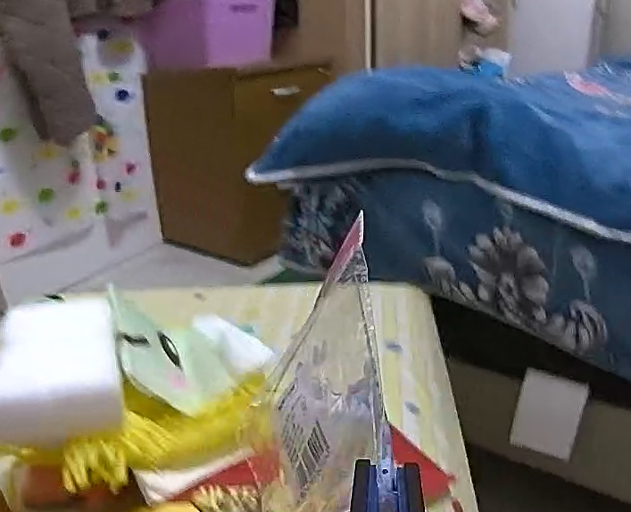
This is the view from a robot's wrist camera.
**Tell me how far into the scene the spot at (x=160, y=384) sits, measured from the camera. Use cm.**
29.9cm

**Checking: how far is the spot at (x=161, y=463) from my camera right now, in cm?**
27.4cm

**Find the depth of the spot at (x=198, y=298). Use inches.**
22.1in

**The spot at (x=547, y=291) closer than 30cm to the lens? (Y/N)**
N

